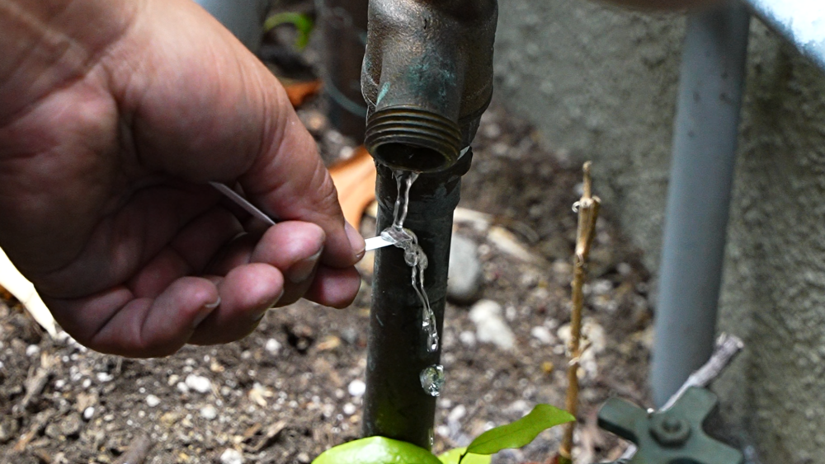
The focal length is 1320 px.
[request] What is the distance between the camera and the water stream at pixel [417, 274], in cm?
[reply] 38.6
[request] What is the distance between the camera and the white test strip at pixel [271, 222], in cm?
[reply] 38.4
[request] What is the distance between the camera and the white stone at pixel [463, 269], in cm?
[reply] 58.4
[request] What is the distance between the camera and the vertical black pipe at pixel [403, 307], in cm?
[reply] 39.3
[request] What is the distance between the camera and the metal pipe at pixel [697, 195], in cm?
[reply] 50.4
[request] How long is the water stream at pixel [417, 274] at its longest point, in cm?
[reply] 6.6
